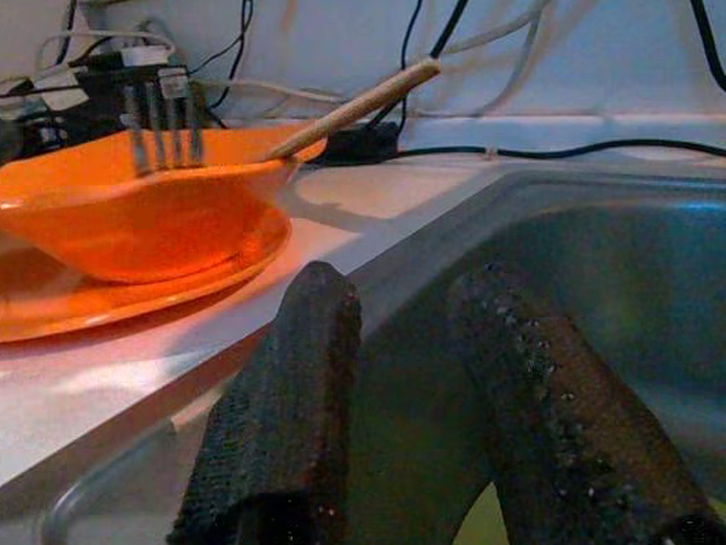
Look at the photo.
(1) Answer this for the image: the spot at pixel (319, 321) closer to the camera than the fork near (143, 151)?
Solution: yes
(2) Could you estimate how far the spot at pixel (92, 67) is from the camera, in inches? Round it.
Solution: 25 inches
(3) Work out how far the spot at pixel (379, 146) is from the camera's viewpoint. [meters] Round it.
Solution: 0.53 meters
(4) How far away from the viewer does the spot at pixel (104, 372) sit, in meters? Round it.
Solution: 0.21 meters
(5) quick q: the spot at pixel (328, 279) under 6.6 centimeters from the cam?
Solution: no
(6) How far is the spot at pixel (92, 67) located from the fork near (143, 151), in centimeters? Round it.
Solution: 37 centimeters
